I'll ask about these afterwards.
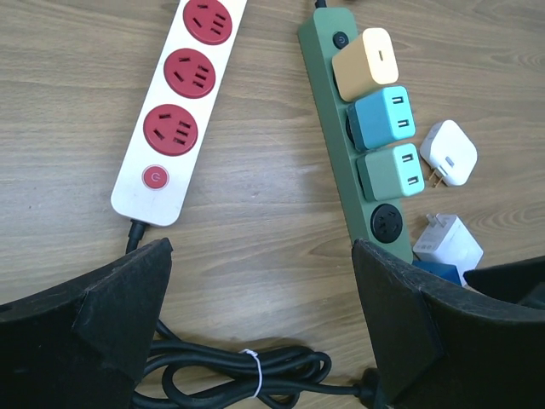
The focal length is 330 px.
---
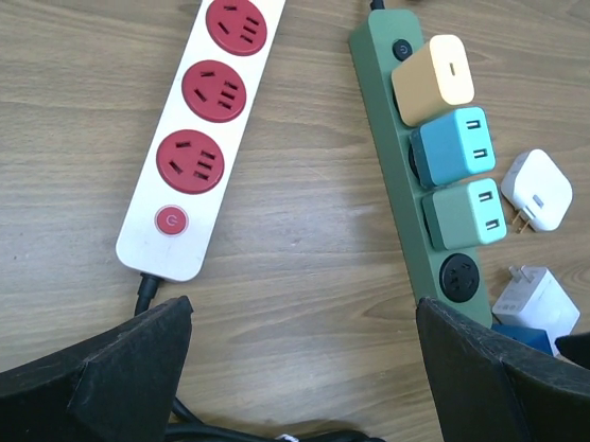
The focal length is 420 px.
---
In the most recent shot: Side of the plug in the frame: right.
